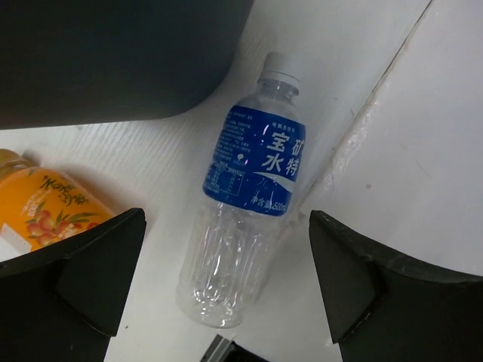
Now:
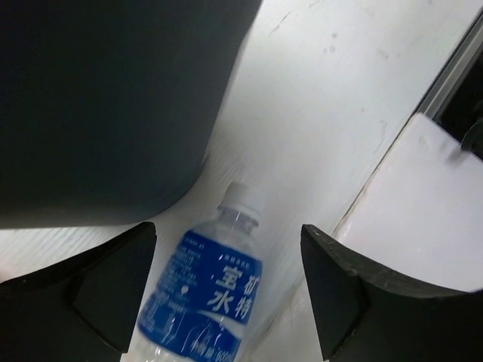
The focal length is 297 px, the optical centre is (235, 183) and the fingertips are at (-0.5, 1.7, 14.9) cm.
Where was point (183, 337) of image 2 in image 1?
[244, 194]
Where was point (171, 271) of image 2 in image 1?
[225, 143]
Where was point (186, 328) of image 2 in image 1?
[246, 187]
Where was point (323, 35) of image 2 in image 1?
out of view
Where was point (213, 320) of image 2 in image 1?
[268, 178]
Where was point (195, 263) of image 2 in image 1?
[246, 133]
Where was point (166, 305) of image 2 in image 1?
[226, 171]
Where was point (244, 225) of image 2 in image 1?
[285, 94]
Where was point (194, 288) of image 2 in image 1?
[249, 154]
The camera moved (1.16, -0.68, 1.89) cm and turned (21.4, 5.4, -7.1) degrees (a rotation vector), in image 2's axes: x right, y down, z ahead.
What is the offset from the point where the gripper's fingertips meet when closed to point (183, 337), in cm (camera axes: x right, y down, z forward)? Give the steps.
Same point in image 1: (244, 194)
Lens distortion: small, but there's too little parallax to triangulate reliably
Depth: about 16.4 cm
Right of the camera = (x - centre x) * depth / focal length = (183 - 235) * 16.4 / 297 = -2.9 cm
Down from the camera = (y - centre y) * depth / focal length = (337 - 183) * 16.4 / 297 = 8.5 cm
From the fingertips = (right, down, depth) - fingertips = (-2.9, 8.5, 16.4) - (-0.5, 1.7, 14.9) = (-2.4, 6.8, 1.5) cm
If I closed now, would that point be between the fingertips? no
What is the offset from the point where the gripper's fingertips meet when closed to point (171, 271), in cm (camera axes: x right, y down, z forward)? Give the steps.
Same point in image 1: (225, 143)
Lens distortion: small
Corrected for the turn = (225, 143) rotated by (-21.4, -5.4, 7.1) degrees = (194, 253)
Shift in x = 194 - 171 = 23 px
Pixels from centre = 194 - 235 = -41 px
Depth = (focal length * move right - pixels from centre * move ahead) / shift = (297 * 1.16 - (-41) * 1.89) / 23 = (344.52 - (-77.49)) / 23 = 422.01 / 23 = 18.3 cm
Right of the camera = (x - centre x) * depth / focal length = (171 - 235) * 18.3 / 297 = -3.9 cm
Down from the camera = (y - centre y) * depth / focal length = (271 - 183) * 18.3 / 297 = 5.4 cm
From the fingertips = (right, down, depth) - fingertips = (-3.9, 5.4, 18.3) - (-0.5, 1.7, 14.9) = (-3.4, 3.7, 3.4) cm
If I closed now, would that point be between the fingertips? no
